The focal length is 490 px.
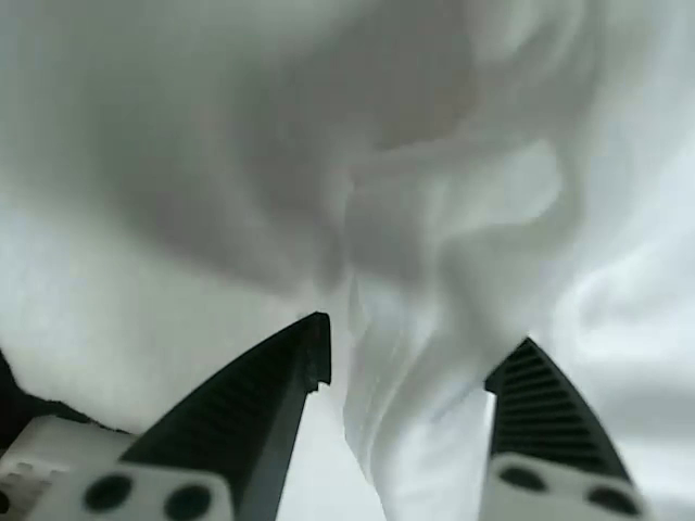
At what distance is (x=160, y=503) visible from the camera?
69 mm

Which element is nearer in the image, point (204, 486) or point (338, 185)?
point (204, 486)

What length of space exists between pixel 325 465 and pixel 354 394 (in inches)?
1.53

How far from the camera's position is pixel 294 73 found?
0.102 metres

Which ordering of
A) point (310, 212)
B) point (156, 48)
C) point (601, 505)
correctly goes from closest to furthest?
1. point (601, 505)
2. point (156, 48)
3. point (310, 212)

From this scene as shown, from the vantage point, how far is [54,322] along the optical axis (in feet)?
0.461

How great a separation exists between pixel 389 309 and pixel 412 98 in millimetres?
53

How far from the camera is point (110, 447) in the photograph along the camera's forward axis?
157 millimetres

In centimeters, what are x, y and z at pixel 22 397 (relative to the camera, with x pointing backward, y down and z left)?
(-15.7, 4.4, 10.8)

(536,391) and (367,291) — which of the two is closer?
(536,391)

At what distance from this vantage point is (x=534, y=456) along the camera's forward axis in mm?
83

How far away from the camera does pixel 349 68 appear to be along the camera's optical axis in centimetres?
10.2

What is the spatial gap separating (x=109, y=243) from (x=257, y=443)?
0.232 feet

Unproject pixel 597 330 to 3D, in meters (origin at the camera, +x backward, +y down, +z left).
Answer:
(-0.132, 0.019, -0.064)

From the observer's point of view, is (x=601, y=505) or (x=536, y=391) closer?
(x=601, y=505)

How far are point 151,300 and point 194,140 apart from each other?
1.92 inches

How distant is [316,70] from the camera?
10.2 cm

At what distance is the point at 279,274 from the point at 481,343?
2.16 inches

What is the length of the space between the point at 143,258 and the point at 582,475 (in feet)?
0.358

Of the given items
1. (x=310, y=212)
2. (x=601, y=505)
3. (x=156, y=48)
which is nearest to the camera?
(x=601, y=505)

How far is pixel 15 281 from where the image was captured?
13.4 centimetres

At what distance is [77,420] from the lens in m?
0.161

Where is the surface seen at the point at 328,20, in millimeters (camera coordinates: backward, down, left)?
(-96, -47, 6)
